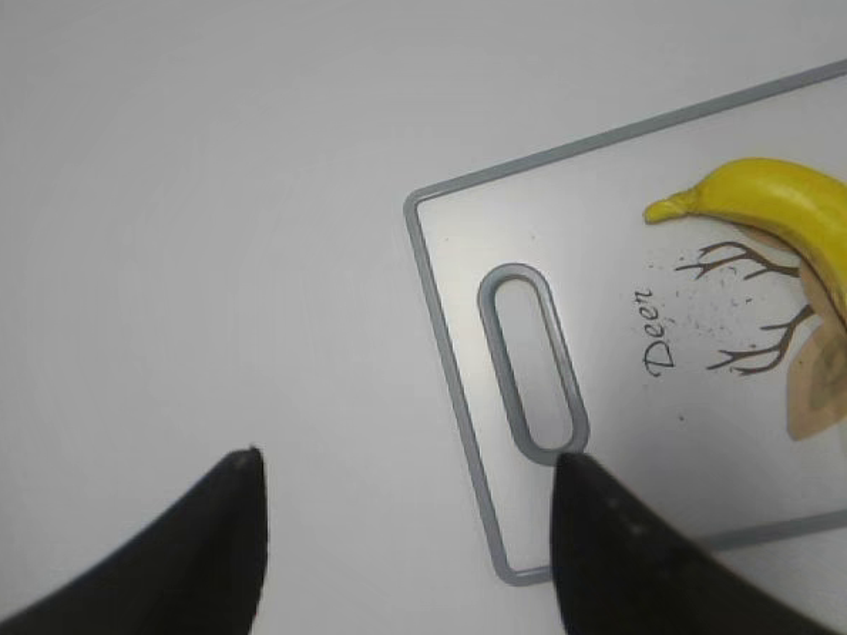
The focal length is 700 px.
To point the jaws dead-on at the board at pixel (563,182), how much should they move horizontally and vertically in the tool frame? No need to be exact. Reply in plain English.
Correction is 88 millimeters to the right and 8 millimeters up.
